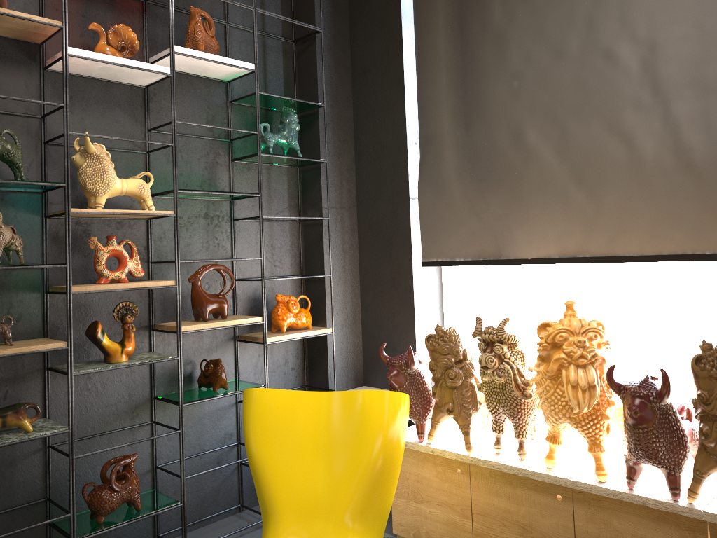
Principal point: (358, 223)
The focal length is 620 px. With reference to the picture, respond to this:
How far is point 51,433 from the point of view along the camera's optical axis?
2483 millimetres

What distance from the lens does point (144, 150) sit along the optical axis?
3135mm

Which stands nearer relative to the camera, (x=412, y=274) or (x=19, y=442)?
(x=19, y=442)

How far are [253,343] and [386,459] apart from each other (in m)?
1.52

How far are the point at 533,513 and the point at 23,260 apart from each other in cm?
228

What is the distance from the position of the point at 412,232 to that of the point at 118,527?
208 cm

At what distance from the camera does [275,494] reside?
7.28ft

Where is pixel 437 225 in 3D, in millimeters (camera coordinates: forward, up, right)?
(3498, -10, 449)

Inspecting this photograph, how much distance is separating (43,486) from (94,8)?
221cm

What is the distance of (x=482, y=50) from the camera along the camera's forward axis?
10.7 ft

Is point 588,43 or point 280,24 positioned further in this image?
point 280,24

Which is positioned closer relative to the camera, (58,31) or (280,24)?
(58,31)

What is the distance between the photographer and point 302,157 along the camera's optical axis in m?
3.53

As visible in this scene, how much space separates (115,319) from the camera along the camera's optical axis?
2.82 meters

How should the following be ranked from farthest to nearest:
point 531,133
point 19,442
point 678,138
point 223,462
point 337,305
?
point 337,305 > point 223,462 > point 531,133 > point 678,138 > point 19,442

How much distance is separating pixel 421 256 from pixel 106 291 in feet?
5.84

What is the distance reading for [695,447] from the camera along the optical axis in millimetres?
2232

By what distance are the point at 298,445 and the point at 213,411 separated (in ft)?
3.91

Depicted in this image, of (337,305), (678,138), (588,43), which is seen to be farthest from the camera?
(337,305)

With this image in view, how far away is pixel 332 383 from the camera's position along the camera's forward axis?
3.70 meters

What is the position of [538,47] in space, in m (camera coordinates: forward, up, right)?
(3.07, 0.88, 0.89)

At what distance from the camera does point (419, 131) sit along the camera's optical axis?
142 inches

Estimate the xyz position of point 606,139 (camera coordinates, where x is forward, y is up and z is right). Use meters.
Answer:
(2.84, 0.39, 1.13)
